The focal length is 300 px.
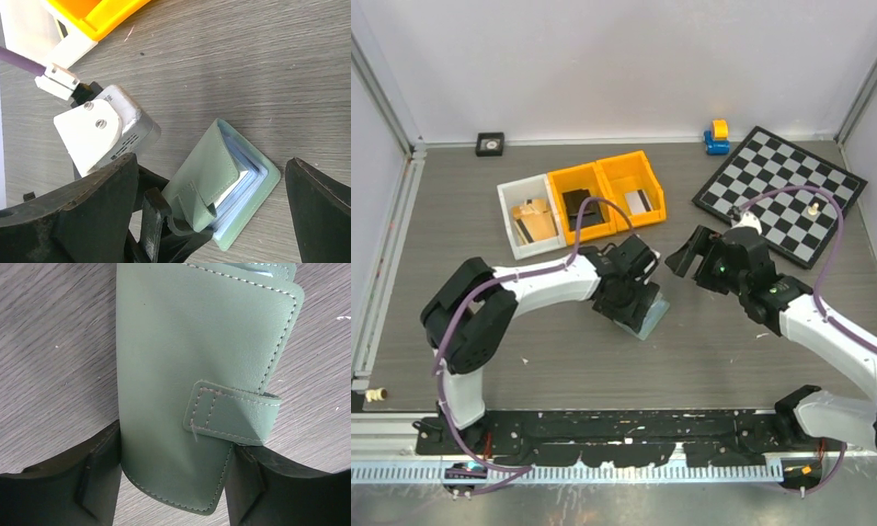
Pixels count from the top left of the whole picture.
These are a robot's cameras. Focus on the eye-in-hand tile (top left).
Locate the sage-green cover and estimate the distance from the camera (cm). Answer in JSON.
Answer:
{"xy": [209, 170], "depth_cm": 24.9}

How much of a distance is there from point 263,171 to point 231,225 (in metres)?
0.060

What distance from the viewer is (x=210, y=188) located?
0.790ft

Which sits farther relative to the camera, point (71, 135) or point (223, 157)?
point (223, 157)

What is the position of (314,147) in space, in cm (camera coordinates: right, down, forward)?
(11.0, 1.3, 22.6)

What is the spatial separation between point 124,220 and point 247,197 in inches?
5.69

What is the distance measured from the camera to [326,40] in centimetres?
21.5

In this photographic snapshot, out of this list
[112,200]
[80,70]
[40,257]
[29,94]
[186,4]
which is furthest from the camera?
[29,94]

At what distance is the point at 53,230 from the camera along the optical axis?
7.7cm

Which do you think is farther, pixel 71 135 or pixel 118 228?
pixel 71 135

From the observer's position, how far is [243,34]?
26.5 centimetres

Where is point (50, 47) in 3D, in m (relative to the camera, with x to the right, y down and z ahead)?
(-0.176, -0.120, 0.454)

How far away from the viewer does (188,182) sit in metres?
0.267

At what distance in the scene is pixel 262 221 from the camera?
262 millimetres

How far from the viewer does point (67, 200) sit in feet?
0.307

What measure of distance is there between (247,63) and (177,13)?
10.6 centimetres

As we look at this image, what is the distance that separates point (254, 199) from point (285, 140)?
0.057 metres

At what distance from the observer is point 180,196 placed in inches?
10.62
